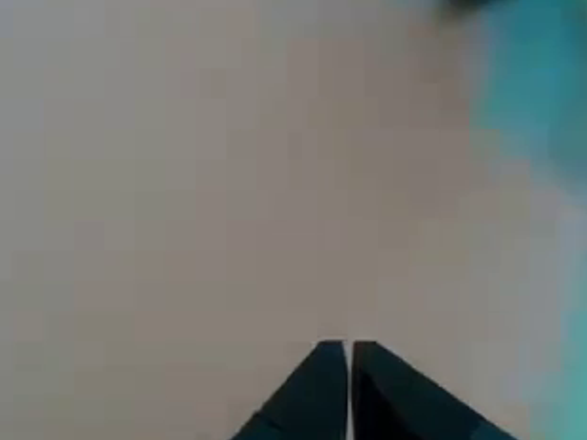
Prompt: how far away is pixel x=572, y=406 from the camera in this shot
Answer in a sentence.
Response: The picture puts pixel x=572, y=406 at a depth of 0.162 meters.

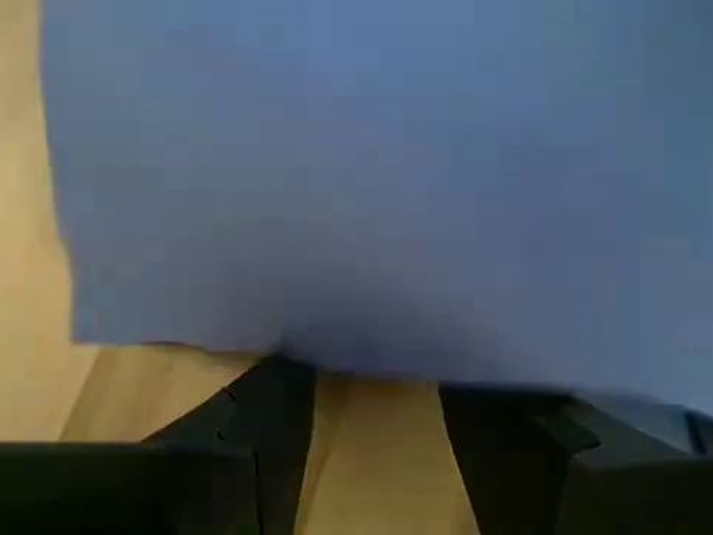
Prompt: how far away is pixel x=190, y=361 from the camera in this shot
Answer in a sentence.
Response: The picture puts pixel x=190, y=361 at a depth of 0.111 meters.

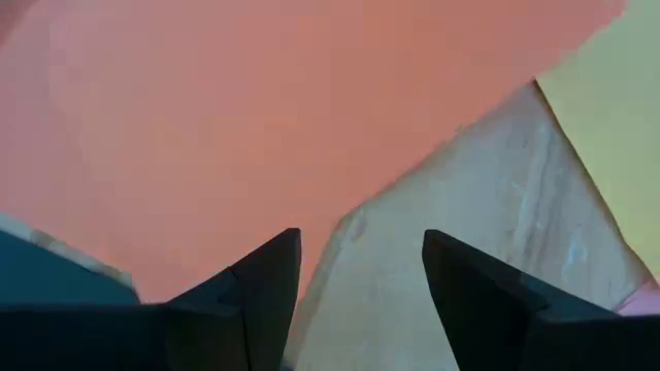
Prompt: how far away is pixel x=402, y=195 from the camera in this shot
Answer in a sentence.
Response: The picture puts pixel x=402, y=195 at a depth of 0.198 meters.

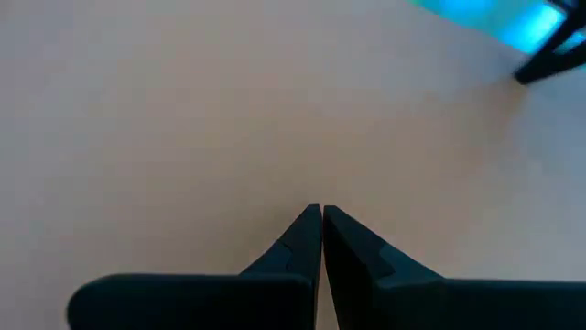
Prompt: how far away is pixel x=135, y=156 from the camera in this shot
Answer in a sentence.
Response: The picture puts pixel x=135, y=156 at a depth of 0.104 meters.

